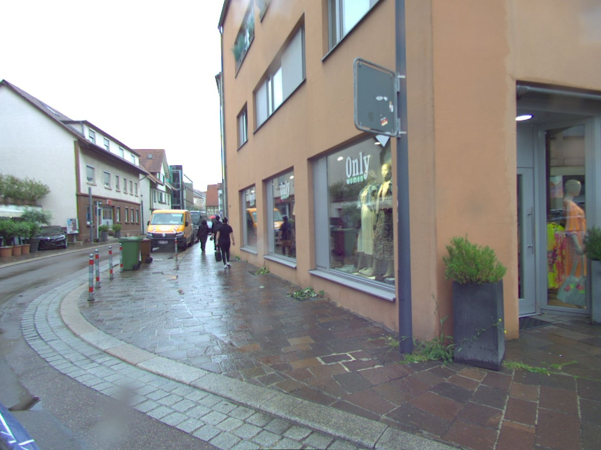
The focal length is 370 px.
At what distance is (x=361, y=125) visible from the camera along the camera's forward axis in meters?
3.59

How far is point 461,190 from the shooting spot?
403 cm

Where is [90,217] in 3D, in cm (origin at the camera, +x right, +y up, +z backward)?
(-1599, 58, -2815)

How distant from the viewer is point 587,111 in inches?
193

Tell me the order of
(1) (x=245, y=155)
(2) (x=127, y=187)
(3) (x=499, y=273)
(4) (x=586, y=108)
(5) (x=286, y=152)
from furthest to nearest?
(2) (x=127, y=187) > (1) (x=245, y=155) > (5) (x=286, y=152) > (4) (x=586, y=108) > (3) (x=499, y=273)

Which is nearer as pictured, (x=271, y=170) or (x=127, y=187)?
(x=271, y=170)

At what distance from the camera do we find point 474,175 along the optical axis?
4107 mm

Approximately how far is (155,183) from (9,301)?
39775mm

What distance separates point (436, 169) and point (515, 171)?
40.8 inches

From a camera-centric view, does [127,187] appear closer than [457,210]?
No

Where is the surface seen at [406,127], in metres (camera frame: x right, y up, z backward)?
(1.11, 1.00, -3.97)

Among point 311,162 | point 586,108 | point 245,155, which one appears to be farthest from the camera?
point 245,155

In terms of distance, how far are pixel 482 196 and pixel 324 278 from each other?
11.3 feet

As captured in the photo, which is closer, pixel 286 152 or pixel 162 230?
pixel 286 152

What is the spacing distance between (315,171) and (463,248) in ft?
13.1

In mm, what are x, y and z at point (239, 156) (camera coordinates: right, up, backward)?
(-2333, 2562, -14301)

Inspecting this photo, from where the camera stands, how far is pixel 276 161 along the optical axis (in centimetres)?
967

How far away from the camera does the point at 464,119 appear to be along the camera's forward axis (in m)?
4.06

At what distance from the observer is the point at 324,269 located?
287 inches

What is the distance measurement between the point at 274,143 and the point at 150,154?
4694cm

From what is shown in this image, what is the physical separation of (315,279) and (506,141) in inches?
165

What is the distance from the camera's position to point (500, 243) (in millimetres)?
4195

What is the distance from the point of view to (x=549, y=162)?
531 centimetres
